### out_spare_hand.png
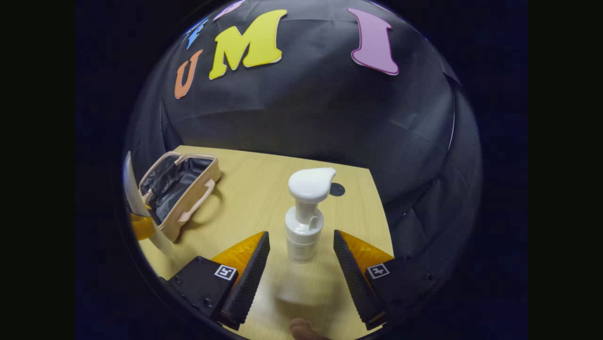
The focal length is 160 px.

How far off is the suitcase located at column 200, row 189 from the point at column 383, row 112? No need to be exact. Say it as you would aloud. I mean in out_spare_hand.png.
six hundred forty-seven millimetres
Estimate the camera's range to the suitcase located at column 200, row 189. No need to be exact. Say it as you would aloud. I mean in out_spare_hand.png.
three hundred fifty-six millimetres
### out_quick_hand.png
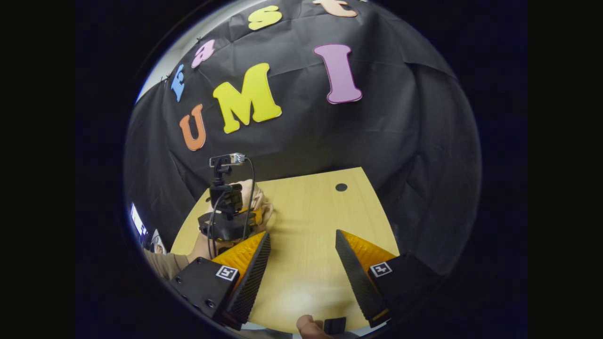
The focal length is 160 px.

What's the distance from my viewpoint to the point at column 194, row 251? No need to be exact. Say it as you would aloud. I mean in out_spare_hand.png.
two hundred fifty-five millimetres
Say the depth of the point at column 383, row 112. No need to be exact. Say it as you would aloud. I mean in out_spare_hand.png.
four hundred thirty-seven millimetres
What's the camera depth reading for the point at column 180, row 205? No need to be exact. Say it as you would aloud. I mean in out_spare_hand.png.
two hundred eighty-four millimetres
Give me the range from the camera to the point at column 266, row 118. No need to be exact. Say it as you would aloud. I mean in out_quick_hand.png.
six hundred fifty-nine millimetres
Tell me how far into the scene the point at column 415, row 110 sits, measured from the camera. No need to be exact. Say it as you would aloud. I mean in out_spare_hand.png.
three hundred ninety-nine millimetres
